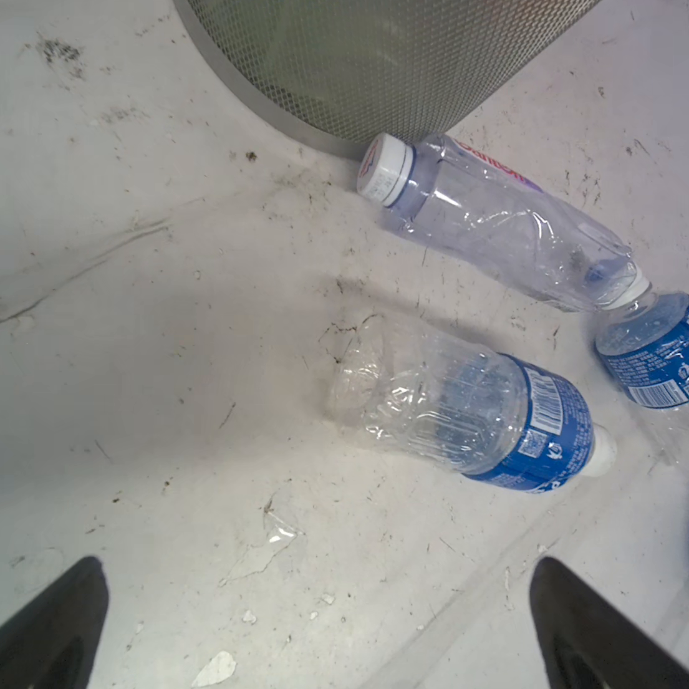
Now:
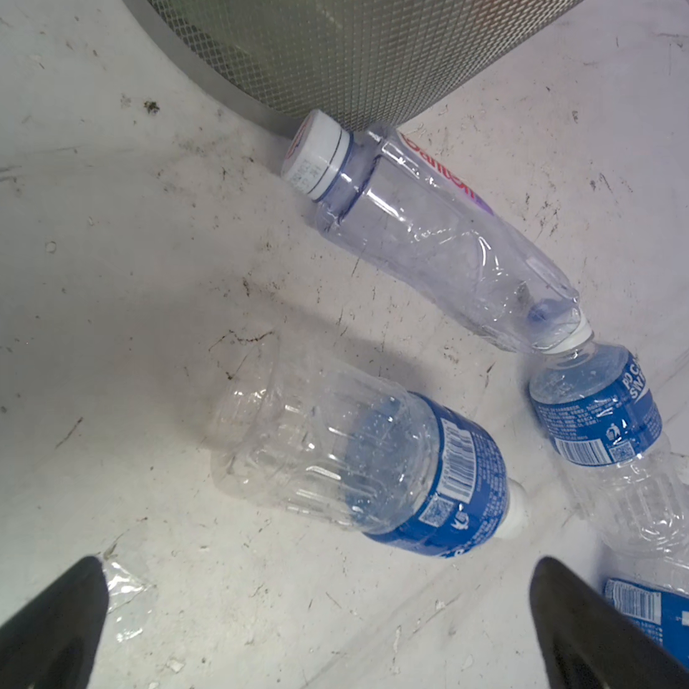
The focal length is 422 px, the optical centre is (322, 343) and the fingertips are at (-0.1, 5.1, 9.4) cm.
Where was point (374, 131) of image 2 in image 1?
[431, 141]
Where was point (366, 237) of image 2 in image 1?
[431, 230]
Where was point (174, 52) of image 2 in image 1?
[263, 111]
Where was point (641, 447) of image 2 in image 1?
out of view
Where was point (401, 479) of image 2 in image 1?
[499, 418]
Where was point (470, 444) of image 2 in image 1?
[553, 387]
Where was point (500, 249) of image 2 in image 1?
[553, 221]
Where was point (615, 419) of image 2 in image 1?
[684, 358]
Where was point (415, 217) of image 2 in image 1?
[475, 206]
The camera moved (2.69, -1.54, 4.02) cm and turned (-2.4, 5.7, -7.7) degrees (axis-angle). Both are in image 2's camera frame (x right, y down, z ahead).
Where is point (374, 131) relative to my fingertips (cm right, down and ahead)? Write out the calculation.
In image 1: (431, 141)
Lens distortion: small
With the camera's turn undone = (431, 141) rotated by (2.4, -5.7, 7.7) degrees = (416, 138)
Disparity in x = 416 - 374 = 42 px
Pixels from centre = 416 - 322 = 94 px
Depth = (focal length · move right - pixels from centre · move ahead) / disparity = (422 · 2.69 - 94 · 4.02) / 42 = (1135.18 - 377.88) / 42 = 757.3 / 42 = 18.0 cm
Right of the camera ≈ 2.2 cm
Down from the camera ≈ -8.5 cm
From the fingertips = (right, down, depth) - fingertips = (2.2, -8.5, 18.0) - (-0.1, 5.1, 9.4) = (2.3, -13.6, 8.6) cm
Is that point where the fingertips would close? no
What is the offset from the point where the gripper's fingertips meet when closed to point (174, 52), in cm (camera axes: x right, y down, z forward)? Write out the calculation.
In image 1: (263, 111)
Lens distortion: small
With the camera's turn undone = (263, 111) rotated by (2.4, -5.7, 7.7) degrees = (252, 75)
Disparity in x = 252 - 174 = 78 px
Pixels from centre = 252 - 322 = -70 px
Depth = (focal length · move right - pixels from centre · move ahead) / disparity = (422 · 2.69 - (-70) · 4.02) / 78 = (1135.18 - (-281.4)) / 78 = 1416.58 / 78 = 18.2 cm
Right of the camera ≈ -6.4 cm
Down from the camera ≈ -11.8 cm
From the fingertips = (right, down, depth) - fingertips = (-6.4, -11.8, 18.2) - (-0.1, 5.1, 9.4) = (-6.3, -16.9, 8.8) cm
Is that point where the fingertips would close? no
